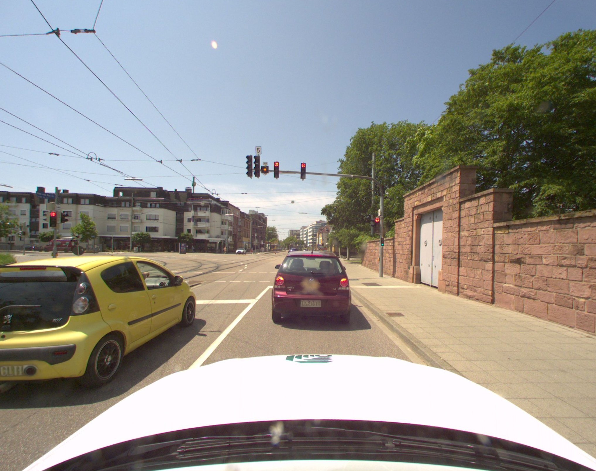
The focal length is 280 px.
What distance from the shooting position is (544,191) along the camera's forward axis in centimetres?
1124

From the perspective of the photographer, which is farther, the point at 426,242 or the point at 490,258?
the point at 426,242

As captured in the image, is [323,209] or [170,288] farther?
[323,209]

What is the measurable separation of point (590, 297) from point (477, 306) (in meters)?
2.35

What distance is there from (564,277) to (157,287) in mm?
7101

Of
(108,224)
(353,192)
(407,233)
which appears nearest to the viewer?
(407,233)

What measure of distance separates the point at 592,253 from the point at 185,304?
23.0ft

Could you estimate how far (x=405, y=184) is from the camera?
2355cm

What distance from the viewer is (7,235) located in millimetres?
56333

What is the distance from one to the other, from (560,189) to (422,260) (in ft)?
18.5

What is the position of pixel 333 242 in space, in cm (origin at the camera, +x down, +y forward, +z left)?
(134, 5256, -661)

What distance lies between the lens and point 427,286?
1082 centimetres

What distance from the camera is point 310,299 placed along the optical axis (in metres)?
5.36

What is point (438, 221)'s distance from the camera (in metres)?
10.3

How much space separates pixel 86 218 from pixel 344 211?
173ft

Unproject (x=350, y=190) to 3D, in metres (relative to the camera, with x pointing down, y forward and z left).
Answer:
(-3.76, 24.13, -4.42)

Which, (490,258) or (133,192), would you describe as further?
(133,192)

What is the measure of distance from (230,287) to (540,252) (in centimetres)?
919

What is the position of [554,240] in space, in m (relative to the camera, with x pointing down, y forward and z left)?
(0.08, 5.15, -4.77)

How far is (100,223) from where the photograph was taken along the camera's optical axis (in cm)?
6620

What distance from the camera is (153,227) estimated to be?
71320 mm

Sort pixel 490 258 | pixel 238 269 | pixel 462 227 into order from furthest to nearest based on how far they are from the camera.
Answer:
pixel 238 269 > pixel 462 227 > pixel 490 258

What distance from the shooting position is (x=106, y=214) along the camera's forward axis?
6693 cm
